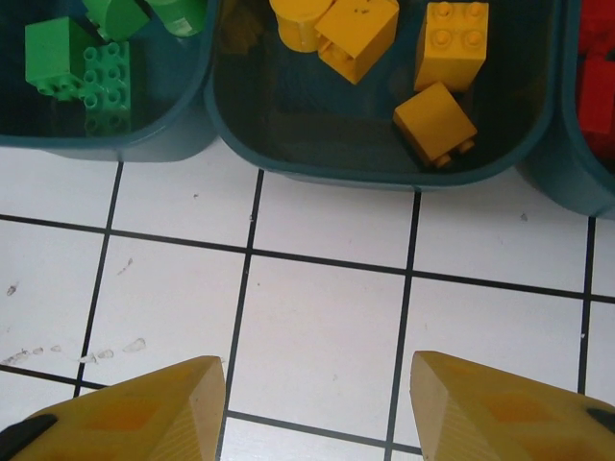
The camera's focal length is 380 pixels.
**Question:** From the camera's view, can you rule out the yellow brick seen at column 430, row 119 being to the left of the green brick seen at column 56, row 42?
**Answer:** yes

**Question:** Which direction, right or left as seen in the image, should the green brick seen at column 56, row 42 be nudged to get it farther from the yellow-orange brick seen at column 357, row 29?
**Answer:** left

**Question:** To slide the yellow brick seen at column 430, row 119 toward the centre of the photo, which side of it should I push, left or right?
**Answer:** right

